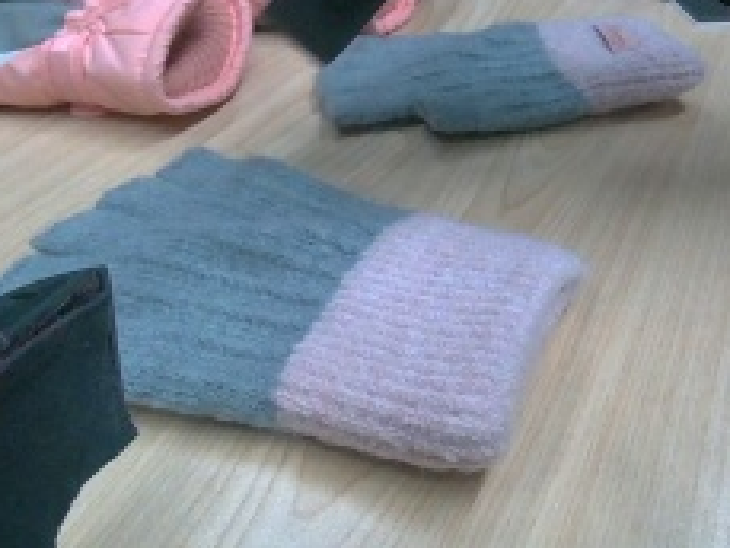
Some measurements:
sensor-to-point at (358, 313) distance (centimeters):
17.1
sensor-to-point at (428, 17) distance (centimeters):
39.0
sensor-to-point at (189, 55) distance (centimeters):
29.6
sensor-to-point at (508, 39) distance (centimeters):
31.2
